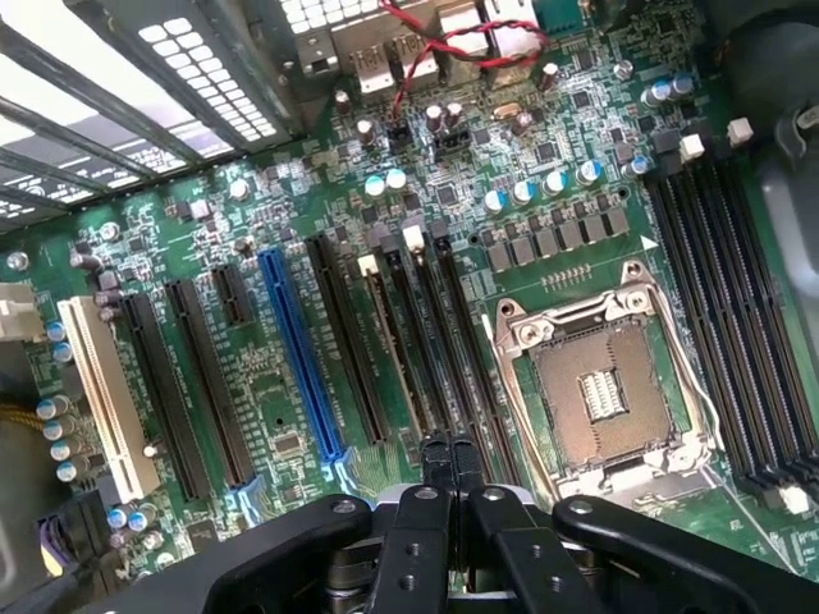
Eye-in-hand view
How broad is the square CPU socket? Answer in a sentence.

For the square CPU socket, the width is 48 millimeters.

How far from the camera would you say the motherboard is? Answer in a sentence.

The distance between the lens and the motherboard is 216 millimeters.

